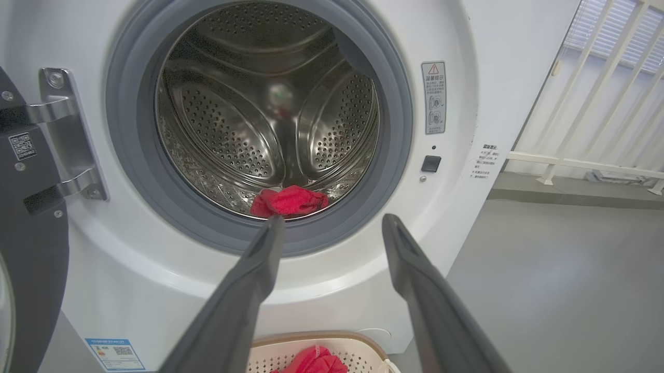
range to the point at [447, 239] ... 36.8 centimetres.
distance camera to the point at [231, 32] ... 47.4 centimetres.
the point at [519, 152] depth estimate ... 141.1 centimetres.
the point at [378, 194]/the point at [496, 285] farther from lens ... The point at [496, 285].
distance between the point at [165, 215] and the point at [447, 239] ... 37.9 centimetres.
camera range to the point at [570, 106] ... 128.4 centimetres.
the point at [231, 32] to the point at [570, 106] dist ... 167.3 centimetres.
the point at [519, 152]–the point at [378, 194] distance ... 148.5 centimetres.
